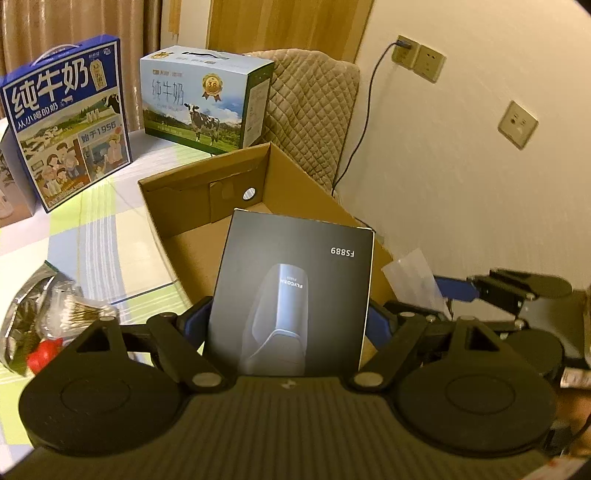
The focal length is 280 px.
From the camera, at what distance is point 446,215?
71.7 cm

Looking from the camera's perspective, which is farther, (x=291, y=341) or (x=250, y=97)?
(x=250, y=97)

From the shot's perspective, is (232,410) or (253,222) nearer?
(232,410)

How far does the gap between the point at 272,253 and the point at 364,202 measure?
91.8 centimetres

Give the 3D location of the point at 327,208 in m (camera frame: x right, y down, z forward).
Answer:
(0.052, -0.035, 0.368)

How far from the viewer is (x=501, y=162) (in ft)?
1.706

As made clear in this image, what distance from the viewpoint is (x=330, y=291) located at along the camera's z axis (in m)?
0.130

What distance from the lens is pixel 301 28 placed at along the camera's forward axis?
612 millimetres

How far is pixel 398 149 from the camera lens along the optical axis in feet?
2.585

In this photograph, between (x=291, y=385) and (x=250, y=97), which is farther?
(x=250, y=97)

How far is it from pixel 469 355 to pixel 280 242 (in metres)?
0.100

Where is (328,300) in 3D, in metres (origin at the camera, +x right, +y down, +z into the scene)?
(0.019, 0.032, 0.129)

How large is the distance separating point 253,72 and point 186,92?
5.99 inches

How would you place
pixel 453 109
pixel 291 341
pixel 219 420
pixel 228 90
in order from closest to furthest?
1. pixel 219 420
2. pixel 291 341
3. pixel 228 90
4. pixel 453 109

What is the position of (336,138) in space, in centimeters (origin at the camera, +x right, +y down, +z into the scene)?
(16.9, -33.7, 91.7)

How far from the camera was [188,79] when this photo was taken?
462 millimetres

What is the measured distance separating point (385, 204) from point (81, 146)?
892 mm

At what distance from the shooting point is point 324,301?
12.9cm

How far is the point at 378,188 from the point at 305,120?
34.2 cm

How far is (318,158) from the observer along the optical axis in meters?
0.941

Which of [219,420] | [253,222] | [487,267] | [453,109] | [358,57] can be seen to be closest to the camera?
[219,420]

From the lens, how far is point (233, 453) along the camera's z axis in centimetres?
3.7

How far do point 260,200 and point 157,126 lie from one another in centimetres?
33.1
